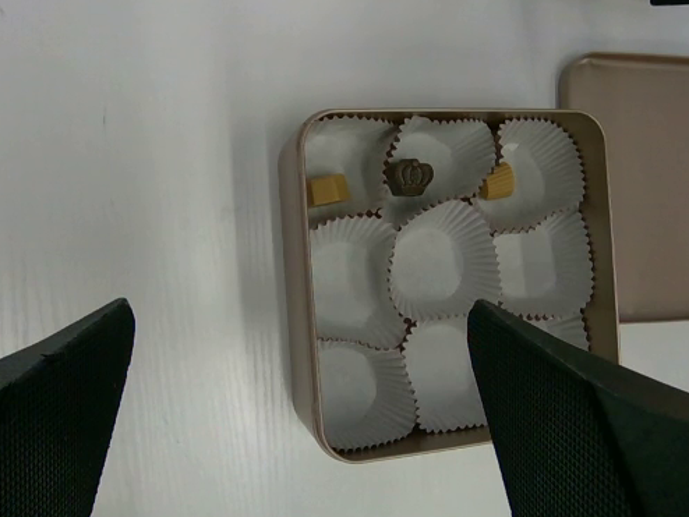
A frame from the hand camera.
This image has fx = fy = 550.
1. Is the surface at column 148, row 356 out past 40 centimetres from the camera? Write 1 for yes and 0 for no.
0
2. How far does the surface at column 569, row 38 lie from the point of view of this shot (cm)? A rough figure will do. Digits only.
38
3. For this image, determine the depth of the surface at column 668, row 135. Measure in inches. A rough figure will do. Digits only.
16
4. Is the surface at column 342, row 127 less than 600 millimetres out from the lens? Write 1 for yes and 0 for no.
1
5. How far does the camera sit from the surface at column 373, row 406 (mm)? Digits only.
331
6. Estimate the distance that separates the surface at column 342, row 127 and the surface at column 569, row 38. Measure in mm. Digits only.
186
